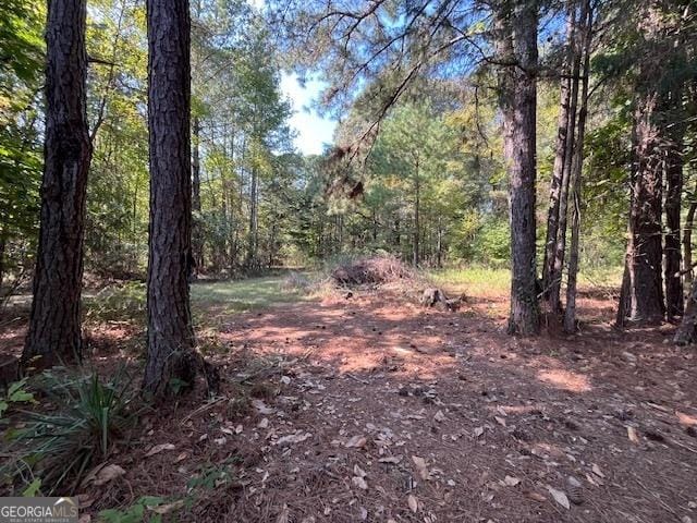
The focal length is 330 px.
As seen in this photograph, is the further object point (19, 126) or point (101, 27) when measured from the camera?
point (101, 27)

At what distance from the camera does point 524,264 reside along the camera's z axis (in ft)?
13.1

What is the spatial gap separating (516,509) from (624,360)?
2815mm

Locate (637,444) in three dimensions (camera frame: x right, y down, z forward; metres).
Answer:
(1.78, 1.12, 2.01)

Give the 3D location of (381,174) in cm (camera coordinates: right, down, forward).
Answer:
(132, -345, 1304)

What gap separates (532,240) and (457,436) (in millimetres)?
2866

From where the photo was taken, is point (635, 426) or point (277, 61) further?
point (277, 61)

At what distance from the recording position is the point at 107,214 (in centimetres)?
510

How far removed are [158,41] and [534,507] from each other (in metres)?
3.25

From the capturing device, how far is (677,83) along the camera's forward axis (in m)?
3.22

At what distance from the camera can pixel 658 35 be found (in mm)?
3455

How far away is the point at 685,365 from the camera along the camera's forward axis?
3.18 meters

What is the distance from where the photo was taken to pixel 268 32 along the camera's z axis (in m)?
4.82

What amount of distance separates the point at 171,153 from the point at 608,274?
1128cm

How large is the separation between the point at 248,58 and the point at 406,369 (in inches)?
460

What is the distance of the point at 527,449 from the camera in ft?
6.27

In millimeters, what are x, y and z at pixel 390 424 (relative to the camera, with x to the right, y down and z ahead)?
(273, 1059, 2131)

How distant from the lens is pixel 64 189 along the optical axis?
8.74 ft

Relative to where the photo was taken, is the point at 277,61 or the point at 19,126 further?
the point at 277,61

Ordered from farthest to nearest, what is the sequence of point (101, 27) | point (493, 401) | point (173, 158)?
point (101, 27)
point (493, 401)
point (173, 158)

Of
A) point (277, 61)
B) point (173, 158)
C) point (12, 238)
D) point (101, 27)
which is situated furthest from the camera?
point (101, 27)

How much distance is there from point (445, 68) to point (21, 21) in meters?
4.94

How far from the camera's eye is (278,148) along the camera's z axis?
1595cm
